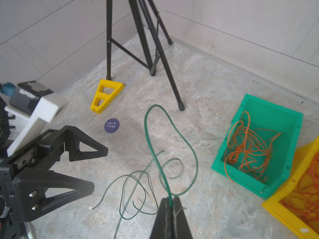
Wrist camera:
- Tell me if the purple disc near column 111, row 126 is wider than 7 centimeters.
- no
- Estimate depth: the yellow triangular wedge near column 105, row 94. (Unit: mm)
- 483 millimeters
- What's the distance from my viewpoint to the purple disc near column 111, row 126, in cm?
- 43.8 centimeters
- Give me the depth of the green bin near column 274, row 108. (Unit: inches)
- 12.0 inches
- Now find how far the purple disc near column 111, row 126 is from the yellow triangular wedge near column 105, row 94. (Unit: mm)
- 120 millimeters
